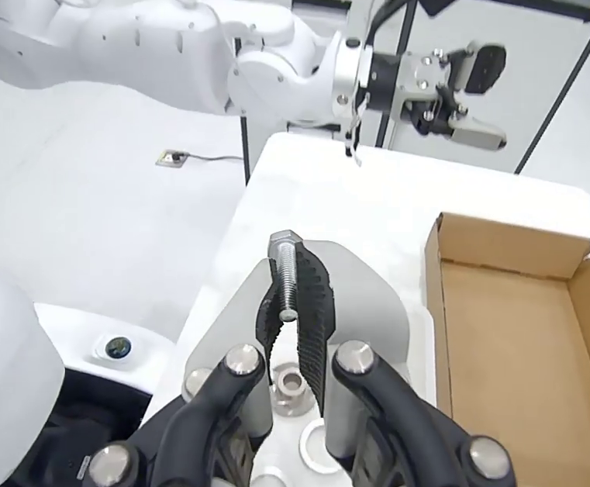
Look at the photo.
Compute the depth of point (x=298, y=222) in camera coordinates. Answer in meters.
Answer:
0.543 meters
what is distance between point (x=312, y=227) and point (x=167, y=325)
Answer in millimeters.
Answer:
790 millimeters
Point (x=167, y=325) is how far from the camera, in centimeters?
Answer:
115.2 centimeters
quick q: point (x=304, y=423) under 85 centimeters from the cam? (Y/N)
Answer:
Y
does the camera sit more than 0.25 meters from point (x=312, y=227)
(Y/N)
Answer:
Y
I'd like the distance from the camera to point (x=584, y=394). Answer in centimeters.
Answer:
38.3 centimeters
